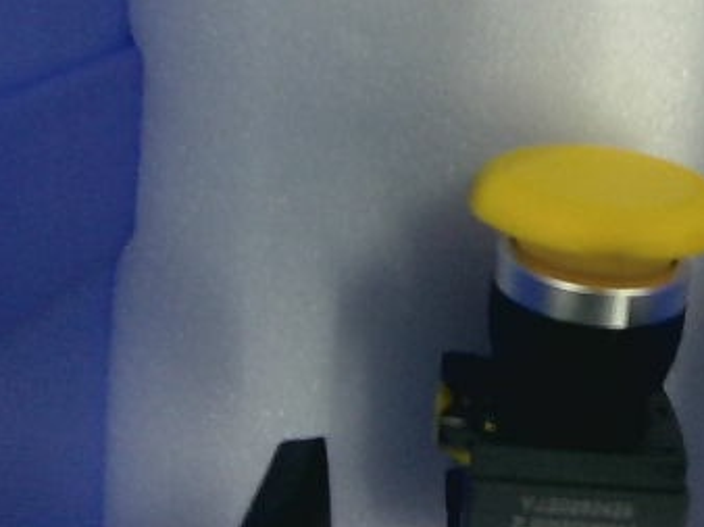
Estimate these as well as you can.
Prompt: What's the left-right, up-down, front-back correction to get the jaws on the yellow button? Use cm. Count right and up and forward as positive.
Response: (0.3, 4.8, -1.6)

